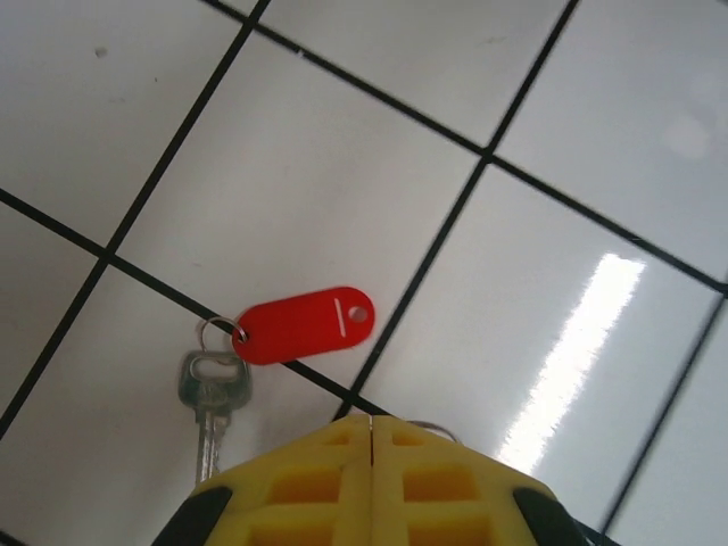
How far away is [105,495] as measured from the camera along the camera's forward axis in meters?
0.154

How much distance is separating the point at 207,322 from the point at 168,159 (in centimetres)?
6.1

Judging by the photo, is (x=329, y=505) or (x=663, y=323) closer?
(x=329, y=505)

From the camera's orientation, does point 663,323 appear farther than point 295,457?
Yes

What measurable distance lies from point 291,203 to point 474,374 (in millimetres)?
89

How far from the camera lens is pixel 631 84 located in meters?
0.166

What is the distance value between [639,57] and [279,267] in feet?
0.509

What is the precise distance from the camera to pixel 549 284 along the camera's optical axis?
161 millimetres

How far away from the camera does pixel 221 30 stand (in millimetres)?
164

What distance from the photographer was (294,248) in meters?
0.160

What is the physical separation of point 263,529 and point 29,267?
0.487 feet

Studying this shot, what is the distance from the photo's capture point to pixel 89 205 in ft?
0.524

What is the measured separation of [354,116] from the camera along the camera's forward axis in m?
0.163

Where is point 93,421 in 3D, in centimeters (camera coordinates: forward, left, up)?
(15.5, 9.3, -5.1)

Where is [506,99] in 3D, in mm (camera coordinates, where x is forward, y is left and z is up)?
(165, -53, 65)

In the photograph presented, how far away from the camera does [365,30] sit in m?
0.165

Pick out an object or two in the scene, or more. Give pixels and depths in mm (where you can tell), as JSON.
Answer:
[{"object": "red tag", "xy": [306, 324], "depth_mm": 153}, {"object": "small ring", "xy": [216, 331]}, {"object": "key", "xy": [212, 393], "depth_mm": 156}]
